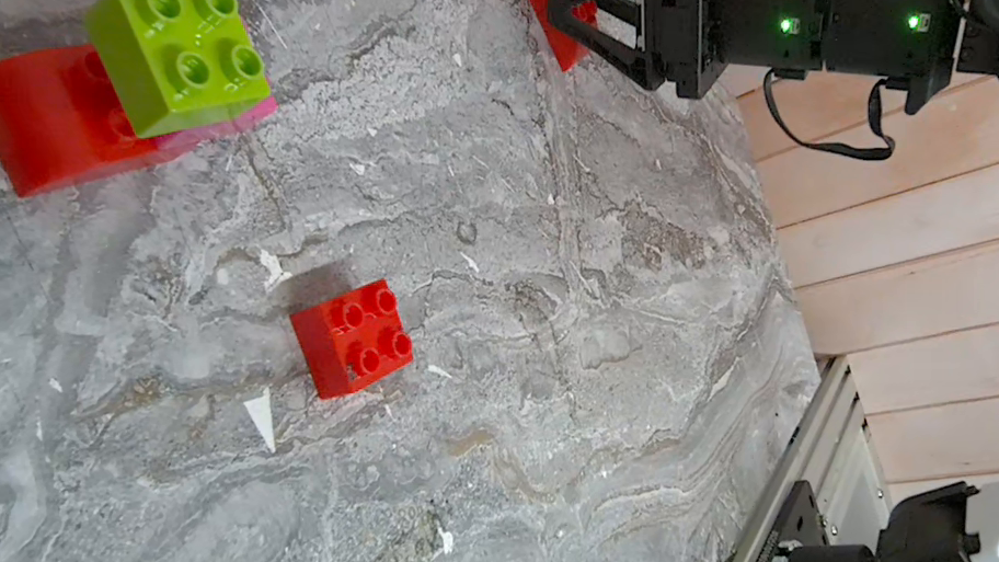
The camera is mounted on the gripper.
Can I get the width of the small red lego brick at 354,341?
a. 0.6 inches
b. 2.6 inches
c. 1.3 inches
c

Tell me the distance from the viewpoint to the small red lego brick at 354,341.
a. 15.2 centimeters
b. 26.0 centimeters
b

